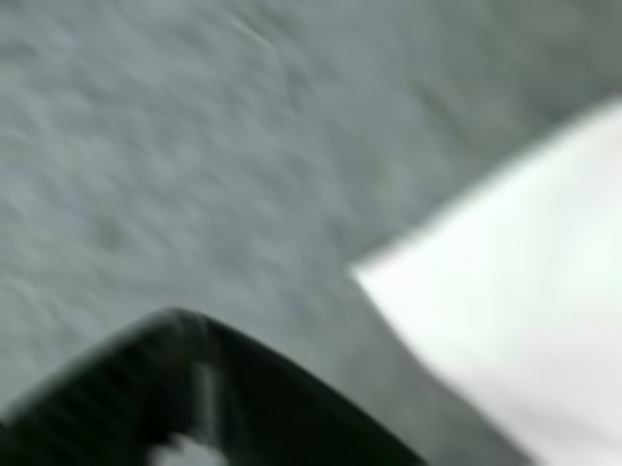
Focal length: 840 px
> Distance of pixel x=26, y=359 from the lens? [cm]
About 24.6 cm from the camera.
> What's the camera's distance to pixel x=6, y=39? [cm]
Roughly 21.7 cm.
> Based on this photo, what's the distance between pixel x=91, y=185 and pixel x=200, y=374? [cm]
12.3 cm or so.
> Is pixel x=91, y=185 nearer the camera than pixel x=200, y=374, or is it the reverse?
Pixel x=200, y=374 is closest.
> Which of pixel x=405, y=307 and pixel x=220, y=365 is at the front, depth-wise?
The closer one is pixel x=220, y=365.
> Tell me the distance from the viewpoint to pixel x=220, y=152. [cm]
23.4 cm from the camera.
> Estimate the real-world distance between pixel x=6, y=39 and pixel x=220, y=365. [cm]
It's about 13.7 cm.
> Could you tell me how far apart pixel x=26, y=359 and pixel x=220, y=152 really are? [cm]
It comes to 8.6 cm.
